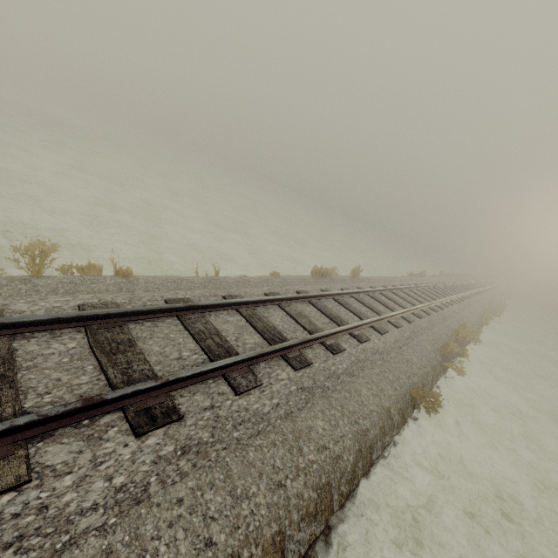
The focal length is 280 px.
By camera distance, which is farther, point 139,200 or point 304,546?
point 139,200

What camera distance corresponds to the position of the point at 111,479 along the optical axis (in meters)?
2.63

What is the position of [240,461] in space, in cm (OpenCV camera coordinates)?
(-47, 222, 340)

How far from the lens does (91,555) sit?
2240 mm

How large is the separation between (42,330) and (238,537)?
343cm

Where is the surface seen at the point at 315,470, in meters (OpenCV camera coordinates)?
(0.48, 2.56, 3.73)

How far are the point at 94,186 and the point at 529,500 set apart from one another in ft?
62.9

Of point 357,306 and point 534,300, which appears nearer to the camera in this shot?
point 357,306

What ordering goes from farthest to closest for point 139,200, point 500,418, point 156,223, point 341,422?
point 139,200, point 156,223, point 500,418, point 341,422

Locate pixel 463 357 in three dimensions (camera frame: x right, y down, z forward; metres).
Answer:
(7.66, 3.24, 11.59)

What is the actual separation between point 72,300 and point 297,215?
1298 inches

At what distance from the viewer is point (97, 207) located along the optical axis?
11.5m

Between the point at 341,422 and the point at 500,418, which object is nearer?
the point at 341,422

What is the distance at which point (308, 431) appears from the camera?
13.9ft

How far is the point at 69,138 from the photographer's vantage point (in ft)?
66.3

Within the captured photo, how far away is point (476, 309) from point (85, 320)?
2363 centimetres

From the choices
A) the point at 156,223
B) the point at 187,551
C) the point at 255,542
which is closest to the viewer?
the point at 187,551

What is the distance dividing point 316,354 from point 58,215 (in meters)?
9.73

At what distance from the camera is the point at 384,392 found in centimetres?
598

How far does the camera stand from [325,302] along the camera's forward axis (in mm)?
8891

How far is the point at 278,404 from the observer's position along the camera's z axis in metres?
4.34
